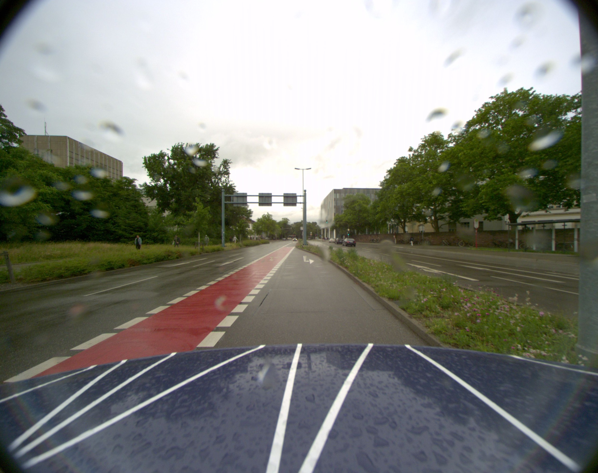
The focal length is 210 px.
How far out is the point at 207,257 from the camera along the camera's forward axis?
18710mm

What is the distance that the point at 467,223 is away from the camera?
42589mm

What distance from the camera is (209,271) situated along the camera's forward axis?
36.4ft

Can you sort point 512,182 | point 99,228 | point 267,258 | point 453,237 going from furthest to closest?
point 453,237
point 99,228
point 512,182
point 267,258

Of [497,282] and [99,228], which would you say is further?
[99,228]

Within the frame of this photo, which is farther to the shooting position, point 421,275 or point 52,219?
point 52,219

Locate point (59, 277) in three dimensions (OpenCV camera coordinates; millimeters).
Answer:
(-9671, 1548, 8438)

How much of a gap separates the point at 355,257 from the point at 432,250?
18.0 meters

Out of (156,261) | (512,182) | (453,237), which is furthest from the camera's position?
(453,237)

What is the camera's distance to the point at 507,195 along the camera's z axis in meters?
19.5

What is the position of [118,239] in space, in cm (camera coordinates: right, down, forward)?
(-2367, 9, 2739)

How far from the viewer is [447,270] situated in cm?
1077

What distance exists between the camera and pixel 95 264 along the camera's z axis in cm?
1007

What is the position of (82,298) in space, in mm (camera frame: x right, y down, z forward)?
(-6669, 1820, 6439)

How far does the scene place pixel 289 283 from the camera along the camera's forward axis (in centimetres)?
777

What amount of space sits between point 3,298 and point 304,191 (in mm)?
24771

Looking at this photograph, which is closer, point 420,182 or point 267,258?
point 267,258

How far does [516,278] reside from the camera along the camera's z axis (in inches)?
336

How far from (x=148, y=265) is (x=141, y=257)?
64 centimetres

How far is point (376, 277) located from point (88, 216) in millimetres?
30987

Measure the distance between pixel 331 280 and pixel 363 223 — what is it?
2320 inches

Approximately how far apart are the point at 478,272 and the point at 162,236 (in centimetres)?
3160

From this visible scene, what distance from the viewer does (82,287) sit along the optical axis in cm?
796
